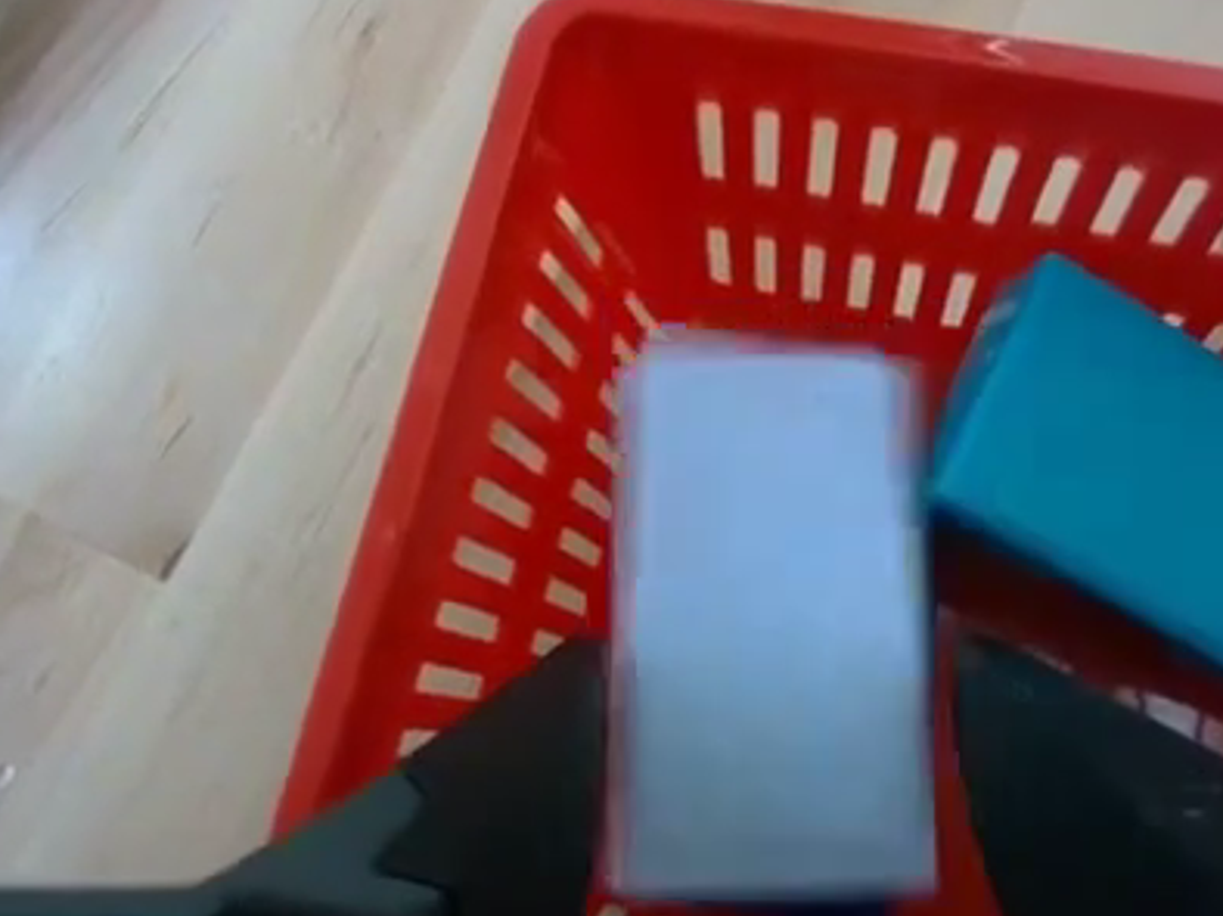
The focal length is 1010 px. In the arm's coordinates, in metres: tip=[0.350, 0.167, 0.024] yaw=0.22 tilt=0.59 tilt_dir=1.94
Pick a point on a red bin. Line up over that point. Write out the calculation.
Red bin: at (470, 554)
Going straight down, the gripper lands at: (787, 675)
Error right in the image ≈ -0.035 m
Error up in the image ≈ 0.013 m
Image right, in the arm's axes = (cos(yaw), sin(yaw)) = (cos(0.22), sin(0.22)) = (0.976, 0.218)
Image up, in the arm's axes = (-sin(yaw), cos(yaw)) = (-0.218, 0.976)
Move = error right × image right + error up × image up = -0.035 × (0.976, 0.218) + 0.013 × (-0.218, 0.976) = (-0.037, 0.005) m
Target = tip + move = (0.350, 0.167) + (-0.037, 0.005) = (0.313, 0.172) m
Length of the move = √((-0.037)² + 0.005²) = 0.037 m
Lined up before the move (within 0.02 m)? 0.037 ≥ 0.02, so no
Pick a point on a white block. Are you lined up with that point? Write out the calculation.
White block: at (774, 616)
Going straight down, the gripper lands at: (787, 675)
Error right in the image ≈ -0.002 m
Error up in the image ≈ 0.006 m
Image right, in the arm's axes = (cos(yaw), sin(yaw)) = (cos(0.22), sin(0.22)) = (0.976, 0.218)
Image up, in the arm's axes = (-sin(yaw), cos(yaw)) = (-0.218, 0.976)
Move = error right × image right + error up × image up = -0.002 × (0.976, 0.218) + 0.006 × (-0.218, 0.976) = (-0.003, 0.005) m
Target = tip + move = (0.350, 0.167) + (-0.003, 0.005) = (0.347, 0.172) m
Length of the move = √((-0.003)² + 0.005²) = 0.006 m
Lined up (within 0.02 m)? 0.006 < 0.02, so yes
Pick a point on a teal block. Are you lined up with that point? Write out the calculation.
Teal block: at (1184, 492)
Going straight down, the gripper lands at: (787, 675)
Error right in the image ≈ 0.047 m
Error up in the image ≈ 0.021 m
Image right, in the arm's axes = (cos(yaw), sin(yaw)) = (cos(0.22), sin(0.22)) = (0.976, 0.218)
Image up, in the arm's axes = (-sin(yaw), cos(yaw)) = (-0.218, 0.976)
Move = error right × image right + error up × image up = 0.047 × (0.976, 0.218) + 0.021 × (-0.218, 0.976) = (0.041, 0.031) m
Target = tip + move = (0.350, 0.167) + (0.041, 0.031) = (0.391, 0.198) m
Length of the move = √(0.041² + 0.031²) = 0.051 m
Lined up (within 0.02 m)? 0.051 ≥ 0.02, so no
